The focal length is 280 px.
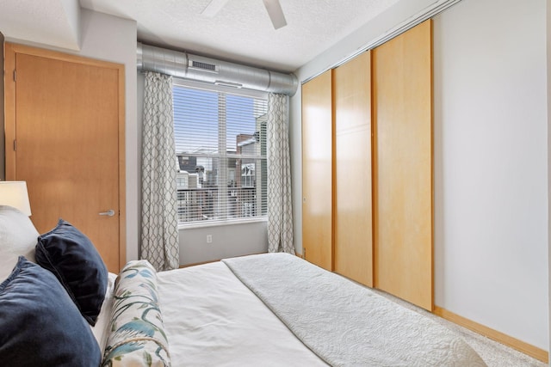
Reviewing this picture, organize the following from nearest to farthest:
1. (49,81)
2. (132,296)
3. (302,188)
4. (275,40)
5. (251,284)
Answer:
(132,296), (251,284), (49,81), (275,40), (302,188)

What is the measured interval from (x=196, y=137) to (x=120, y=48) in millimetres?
1380

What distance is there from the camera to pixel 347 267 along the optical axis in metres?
3.40

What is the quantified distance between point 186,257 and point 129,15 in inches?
113

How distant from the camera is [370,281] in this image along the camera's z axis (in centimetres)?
305

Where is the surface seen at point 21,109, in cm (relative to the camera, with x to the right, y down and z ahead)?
(-225, -65, 249)

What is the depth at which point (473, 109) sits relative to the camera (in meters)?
2.19

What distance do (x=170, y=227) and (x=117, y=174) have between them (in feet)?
3.21

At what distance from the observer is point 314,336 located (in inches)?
43.5

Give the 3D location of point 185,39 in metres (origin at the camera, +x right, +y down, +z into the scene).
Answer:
(-1.06, -1.71, 3.33)

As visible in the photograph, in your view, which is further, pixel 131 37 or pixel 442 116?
pixel 131 37

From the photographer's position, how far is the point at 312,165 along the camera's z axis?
3969mm

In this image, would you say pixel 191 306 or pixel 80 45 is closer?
pixel 191 306

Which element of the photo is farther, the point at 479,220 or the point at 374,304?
the point at 479,220

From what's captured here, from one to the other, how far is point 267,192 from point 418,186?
230 cm

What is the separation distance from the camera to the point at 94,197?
9.07ft

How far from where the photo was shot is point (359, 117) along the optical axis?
3174mm

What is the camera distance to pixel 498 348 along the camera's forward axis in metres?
1.98

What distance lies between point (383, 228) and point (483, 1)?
205 centimetres

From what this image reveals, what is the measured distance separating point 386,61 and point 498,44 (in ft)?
3.21

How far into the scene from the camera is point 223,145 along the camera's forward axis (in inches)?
163

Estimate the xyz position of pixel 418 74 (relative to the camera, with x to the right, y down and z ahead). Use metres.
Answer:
(1.29, -0.98, 2.53)

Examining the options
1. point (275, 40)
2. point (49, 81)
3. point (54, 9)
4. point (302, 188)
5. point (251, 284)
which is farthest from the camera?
point (302, 188)
